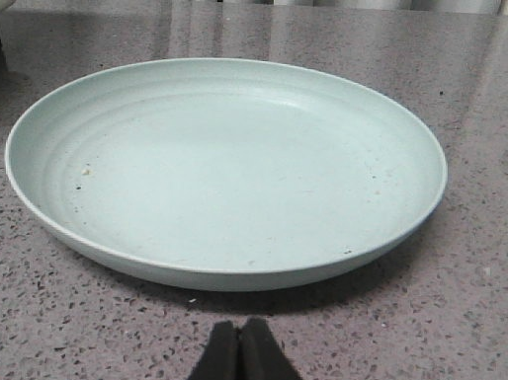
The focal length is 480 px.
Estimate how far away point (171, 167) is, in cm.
25.2
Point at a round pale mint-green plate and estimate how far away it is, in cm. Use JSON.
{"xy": [220, 175], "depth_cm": 24.9}
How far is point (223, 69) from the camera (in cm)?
31.3
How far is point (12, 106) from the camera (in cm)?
30.6
